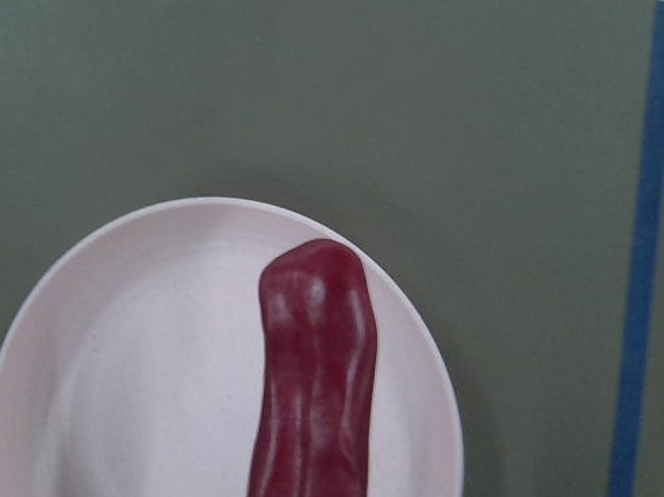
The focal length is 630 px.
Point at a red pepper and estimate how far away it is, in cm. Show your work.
Location: (310, 455)
Edge pixels: (264, 389), (371, 395)
Span in pixels = √((371 - 264)² + (395 - 389)²) = 107 px
Real span ≈ 2.4 cm
Distance from the camera = focal length × real span / span in pixels = 630 × 2.4 / 107 = 14.1 cm
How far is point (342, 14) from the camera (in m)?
0.306
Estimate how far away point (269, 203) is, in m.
0.298
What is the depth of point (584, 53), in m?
0.288
